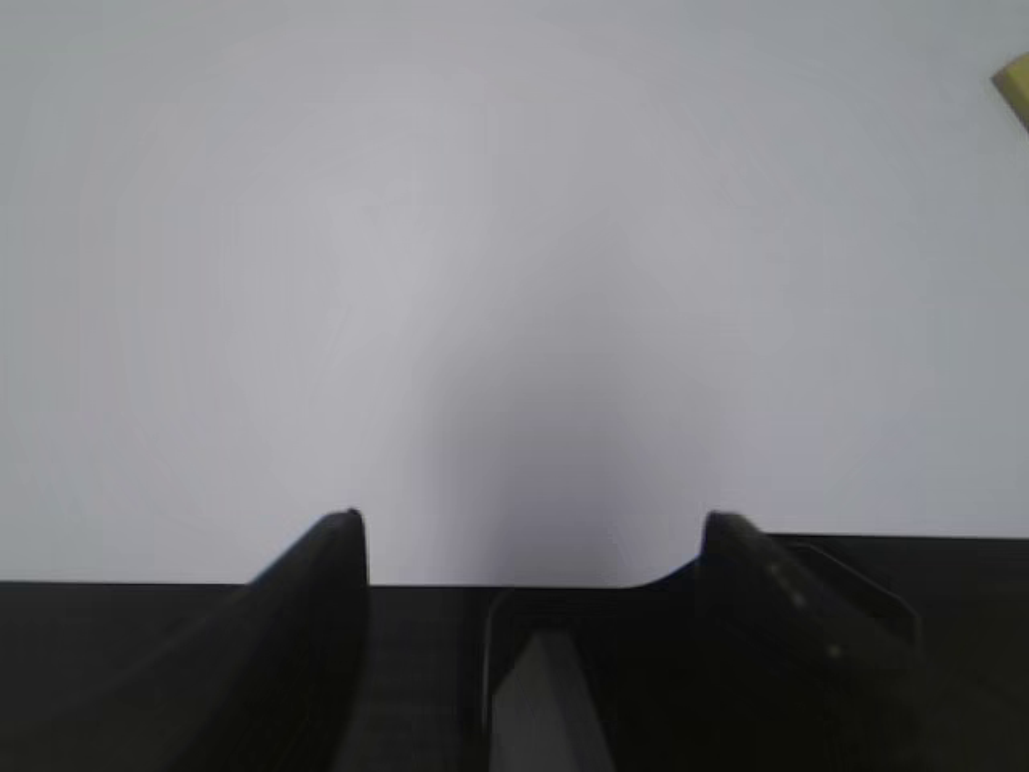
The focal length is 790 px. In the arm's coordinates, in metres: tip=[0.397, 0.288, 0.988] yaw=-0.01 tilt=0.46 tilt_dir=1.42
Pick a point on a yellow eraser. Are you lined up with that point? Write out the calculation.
Yellow eraser: pixel (1013, 79)
Going straight down, the gripper lands at: (487, 477)
Offset right in the picture ≈ 0.229 m
Offset up in the picture ≈ 0.174 m
Picture right, in the arm's axes = (cos(yaw), sin(yaw)) = (cos(-0.01), sin(-0.01)) = (1.000, -0.010)
Picture up, in the arm's axes = (-sin(yaw), cos(yaw)) = (0.010, 1.000)
Move = offset right × picture right + offset up × picture up = 0.229 × (1.000, -0.010) + 0.174 × (0.010, 1.000) = (0.231, 0.172) m
New position = tip + move = (0.397, 0.288) + (0.231, 0.172) = (0.628, 0.460) m
Distance to move = √(0.231² + 0.172²) = 0.288 m
Lined up (within 0.02 m)? 0.288 ≥ 0.02, so no
